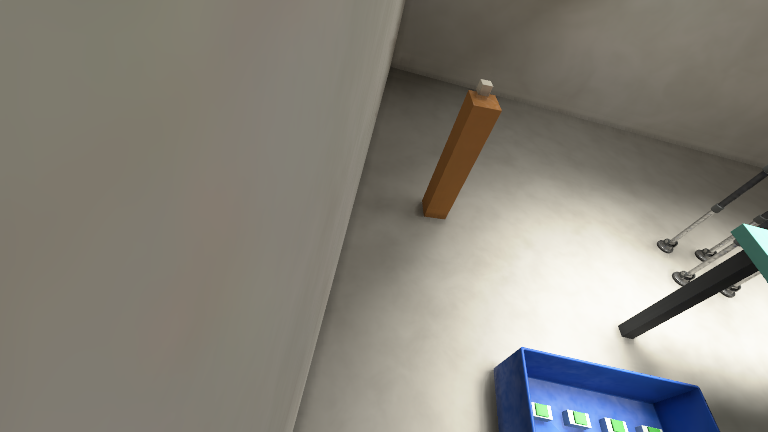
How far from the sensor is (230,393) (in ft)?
0.672

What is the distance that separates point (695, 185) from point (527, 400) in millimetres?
2854

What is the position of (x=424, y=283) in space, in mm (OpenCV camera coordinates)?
(197, 328, 1690)

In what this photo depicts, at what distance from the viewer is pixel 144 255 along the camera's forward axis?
0.086 meters

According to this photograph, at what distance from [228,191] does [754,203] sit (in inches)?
165.50

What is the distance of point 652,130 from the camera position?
3278 mm

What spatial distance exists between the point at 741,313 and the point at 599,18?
2.228 metres

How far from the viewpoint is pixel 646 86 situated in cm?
299.9

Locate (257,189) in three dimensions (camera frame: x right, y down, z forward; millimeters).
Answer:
(-59, -12, 163)

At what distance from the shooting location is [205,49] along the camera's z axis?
3.58 inches

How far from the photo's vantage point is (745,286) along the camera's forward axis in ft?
7.155

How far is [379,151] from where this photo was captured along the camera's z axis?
7.550 ft

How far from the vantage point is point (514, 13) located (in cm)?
273.0

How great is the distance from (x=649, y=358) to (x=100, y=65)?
221.2cm

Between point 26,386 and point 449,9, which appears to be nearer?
point 26,386

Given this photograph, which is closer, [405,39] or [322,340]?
[322,340]

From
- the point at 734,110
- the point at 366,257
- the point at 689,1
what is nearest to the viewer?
the point at 366,257

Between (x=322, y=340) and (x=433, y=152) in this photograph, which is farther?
(x=433, y=152)

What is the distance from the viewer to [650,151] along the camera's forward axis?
313.7cm

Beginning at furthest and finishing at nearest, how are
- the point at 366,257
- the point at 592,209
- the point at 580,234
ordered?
the point at 592,209
the point at 580,234
the point at 366,257

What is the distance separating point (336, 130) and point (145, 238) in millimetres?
335

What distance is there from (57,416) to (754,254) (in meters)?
1.757

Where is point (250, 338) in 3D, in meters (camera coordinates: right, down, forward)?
(-0.085, 0.078, 0.222)
